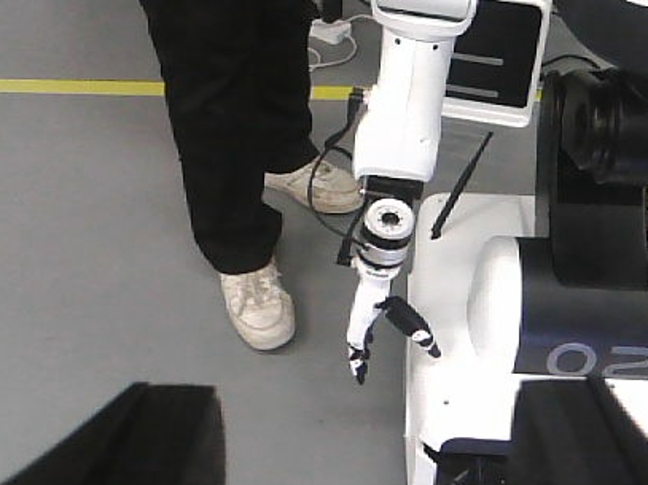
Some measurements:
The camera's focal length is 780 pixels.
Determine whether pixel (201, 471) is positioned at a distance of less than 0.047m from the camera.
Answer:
no
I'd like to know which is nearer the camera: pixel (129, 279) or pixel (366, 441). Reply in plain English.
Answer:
Pixel (366, 441) sits closer.
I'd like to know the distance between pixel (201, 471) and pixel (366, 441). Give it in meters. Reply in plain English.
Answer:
Somewhere around 1.18m.
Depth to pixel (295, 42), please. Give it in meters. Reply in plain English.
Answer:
That's 1.47m.
